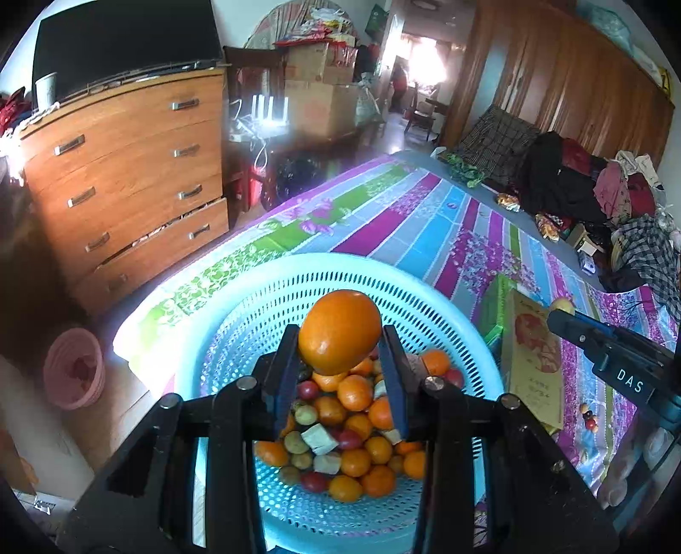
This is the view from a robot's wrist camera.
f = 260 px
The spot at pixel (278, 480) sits 19.5 cm from the camera.
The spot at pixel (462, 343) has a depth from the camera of 30.0 cm.
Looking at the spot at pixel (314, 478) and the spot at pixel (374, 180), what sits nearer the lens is the spot at pixel (314, 478).
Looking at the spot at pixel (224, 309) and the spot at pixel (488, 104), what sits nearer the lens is the spot at pixel (224, 309).
